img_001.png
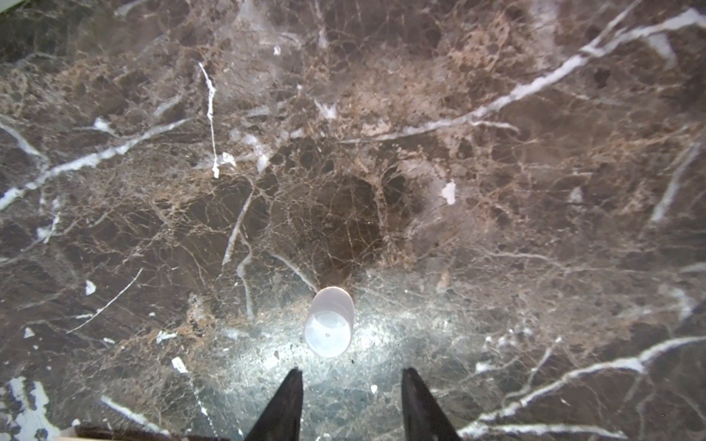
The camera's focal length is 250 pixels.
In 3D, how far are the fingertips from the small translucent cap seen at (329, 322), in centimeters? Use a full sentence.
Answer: From the end effector fingertips to the small translucent cap seen at (329, 322) it is 2.9 centimetres.
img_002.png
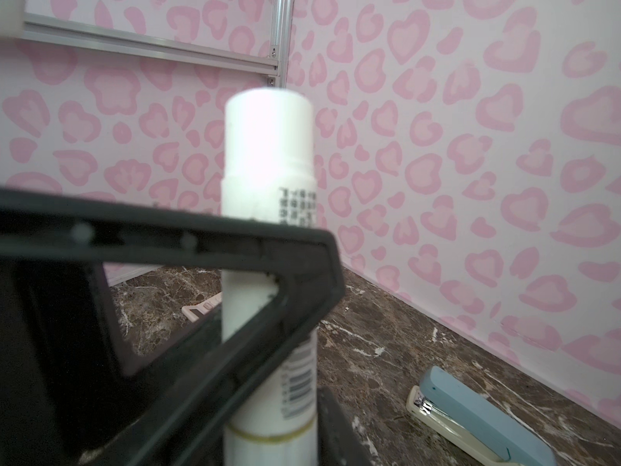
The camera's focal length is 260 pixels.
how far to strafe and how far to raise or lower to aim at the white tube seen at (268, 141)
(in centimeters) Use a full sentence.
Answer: Depth aside, aligning with the white tube seen at (268, 141) needs a move of 0.1 centimetres left and 7.8 centimetres up.
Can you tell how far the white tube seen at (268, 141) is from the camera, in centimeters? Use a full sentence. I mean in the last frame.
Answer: The z-distance from the camera to the white tube seen at (268, 141) is 5.9 centimetres.
